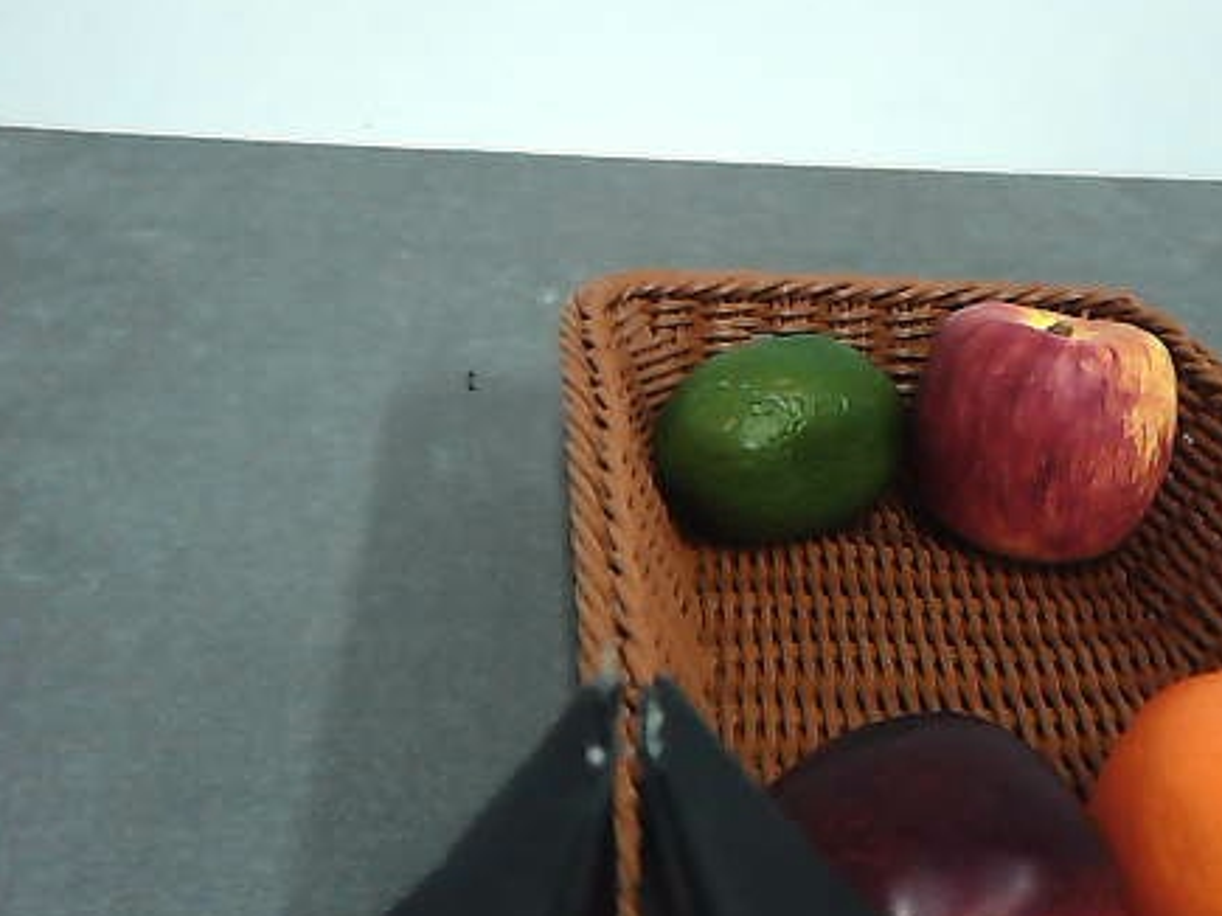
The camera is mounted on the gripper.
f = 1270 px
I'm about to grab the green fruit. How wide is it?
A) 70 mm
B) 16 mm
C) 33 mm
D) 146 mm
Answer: A)
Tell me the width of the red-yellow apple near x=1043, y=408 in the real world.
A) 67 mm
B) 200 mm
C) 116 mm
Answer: A)
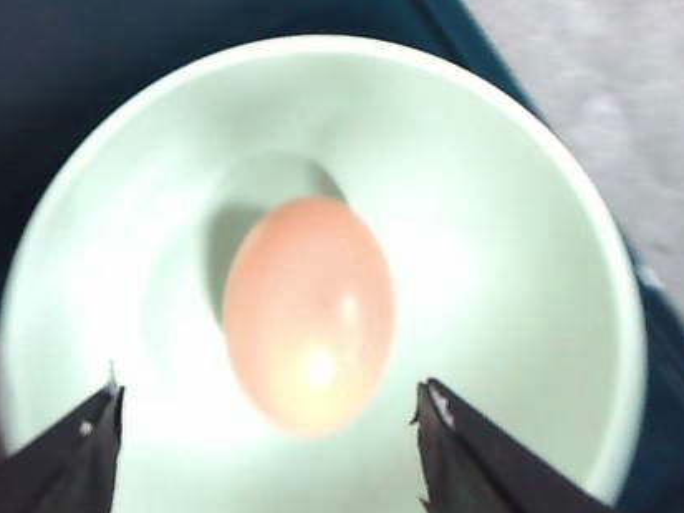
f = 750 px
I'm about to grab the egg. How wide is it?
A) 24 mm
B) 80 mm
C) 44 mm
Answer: C)
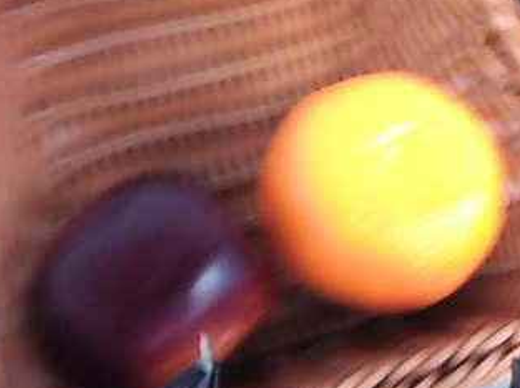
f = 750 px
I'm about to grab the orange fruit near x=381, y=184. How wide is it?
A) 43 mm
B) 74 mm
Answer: B)
